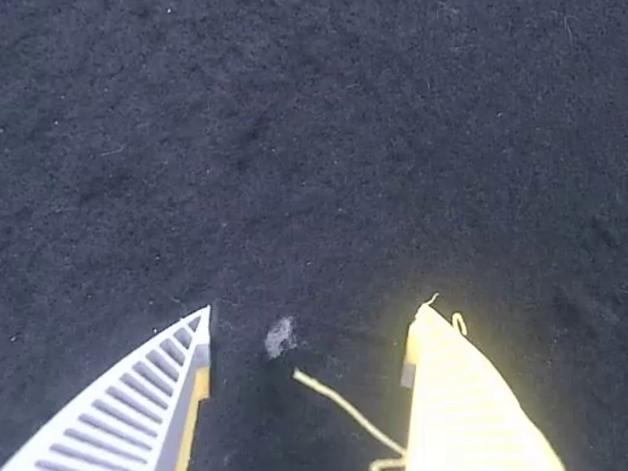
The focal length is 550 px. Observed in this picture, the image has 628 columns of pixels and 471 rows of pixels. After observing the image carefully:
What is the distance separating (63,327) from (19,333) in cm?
1.2

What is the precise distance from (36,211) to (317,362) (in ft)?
0.325

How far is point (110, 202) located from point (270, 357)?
0.070 meters

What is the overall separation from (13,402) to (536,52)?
0.230 m

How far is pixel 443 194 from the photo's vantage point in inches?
8.06

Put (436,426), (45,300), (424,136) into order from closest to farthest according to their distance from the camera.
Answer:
(436,426)
(45,300)
(424,136)

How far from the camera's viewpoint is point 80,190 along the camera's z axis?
6.69 inches

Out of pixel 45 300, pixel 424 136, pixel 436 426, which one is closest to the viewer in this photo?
pixel 436 426

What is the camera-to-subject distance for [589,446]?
19.0cm

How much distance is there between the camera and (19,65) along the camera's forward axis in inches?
6.97

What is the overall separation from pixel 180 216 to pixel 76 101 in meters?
0.052

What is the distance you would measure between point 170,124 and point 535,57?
0.497 feet

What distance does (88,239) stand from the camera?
16.6 centimetres

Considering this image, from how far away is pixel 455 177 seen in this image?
20.8 cm

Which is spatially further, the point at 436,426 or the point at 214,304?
the point at 214,304

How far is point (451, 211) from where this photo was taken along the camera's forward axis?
0.667 feet

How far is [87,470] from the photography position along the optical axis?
0.082 metres

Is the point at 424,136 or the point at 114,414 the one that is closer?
the point at 114,414

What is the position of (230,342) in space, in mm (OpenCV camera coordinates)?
(-26, 33, 168)

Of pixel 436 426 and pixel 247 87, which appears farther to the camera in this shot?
pixel 247 87

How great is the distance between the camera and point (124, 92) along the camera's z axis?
183 millimetres

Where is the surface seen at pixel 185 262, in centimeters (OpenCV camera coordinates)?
(-4.1, 0.8, 17.2)

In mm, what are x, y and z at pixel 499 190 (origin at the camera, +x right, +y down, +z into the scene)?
(69, -17, 211)
